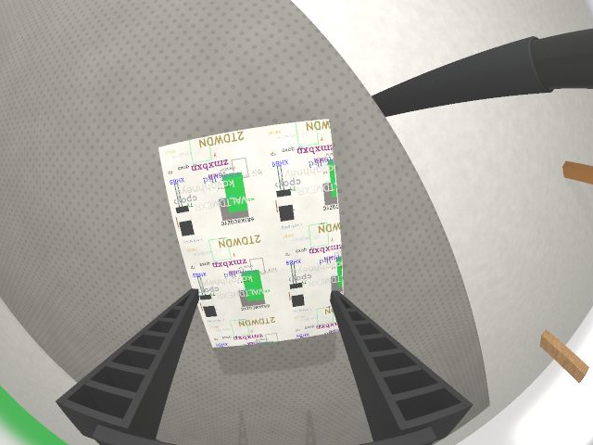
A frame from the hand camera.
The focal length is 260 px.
How far vertically does the spot at column 313, row 88 sit from the gripper's forward line, in the gripper's own frame?
1) 5.6 inches up
2) 5.6 inches down
1) 5.6 inches up
Am I to the right of the spot at column 56, row 127, meaning I should slide left?
1) Yes
2) No
1) Yes
How far away along the pointing direction is the book from the gripper fingertips?
1) 2.9 inches
2) 6.0 inches
1) 2.9 inches
how far to the spot at column 56, row 276 from the fingertips
1) 22.3 inches
2) 12.3 inches
3) 40.4 inches
2) 12.3 inches
How much higher or lower than the tool line is the book, as seen by the wrist camera?
0.7 inches up.
As viewed from the wrist camera, by how much is the spot at column 56, row 127 above or below the gripper's line?
1) 5.1 inches up
2) 5.1 inches down
1) 5.1 inches up
In the photo, does the spot at column 313, row 88 appear to the left of the hand?
1) Yes
2) No
2) No
Report the depth value at the spot at column 56, row 127.
1) 8.1 inches
2) 15.8 inches
1) 8.1 inches
